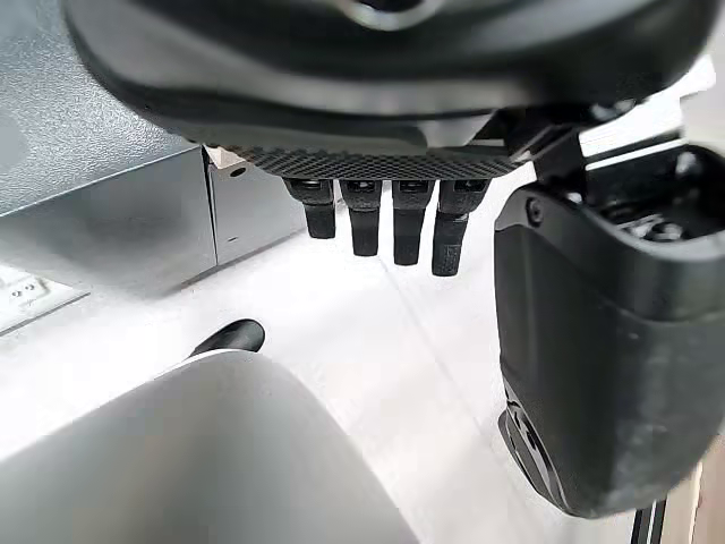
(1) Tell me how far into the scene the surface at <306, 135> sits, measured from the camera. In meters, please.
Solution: 0.060 m
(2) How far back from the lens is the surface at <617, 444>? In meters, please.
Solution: 0.065 m
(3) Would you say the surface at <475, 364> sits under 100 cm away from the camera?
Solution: Yes
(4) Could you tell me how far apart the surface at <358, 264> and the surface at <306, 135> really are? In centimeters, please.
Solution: 56.1 cm
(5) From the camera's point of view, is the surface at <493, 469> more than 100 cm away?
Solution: No
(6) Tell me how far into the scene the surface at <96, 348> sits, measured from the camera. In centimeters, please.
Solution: 49.5 cm
